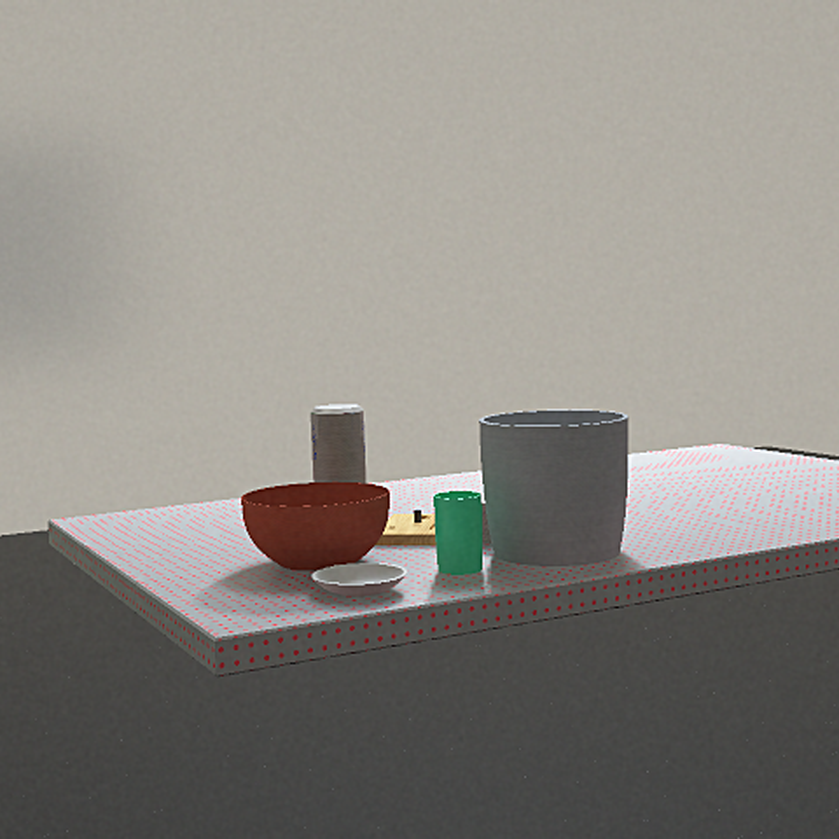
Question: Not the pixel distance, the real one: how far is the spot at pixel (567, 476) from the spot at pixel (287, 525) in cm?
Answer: 25

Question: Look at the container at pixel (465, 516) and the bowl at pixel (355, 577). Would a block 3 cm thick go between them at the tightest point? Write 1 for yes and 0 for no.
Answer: 1

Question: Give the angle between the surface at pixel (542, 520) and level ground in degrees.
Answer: 84

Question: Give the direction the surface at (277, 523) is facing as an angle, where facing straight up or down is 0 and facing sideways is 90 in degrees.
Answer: 84

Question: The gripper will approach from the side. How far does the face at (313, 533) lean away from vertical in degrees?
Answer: 14

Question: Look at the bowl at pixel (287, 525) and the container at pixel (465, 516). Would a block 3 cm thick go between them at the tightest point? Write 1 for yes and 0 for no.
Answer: 1

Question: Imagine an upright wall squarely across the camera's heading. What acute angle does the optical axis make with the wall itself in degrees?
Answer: 84

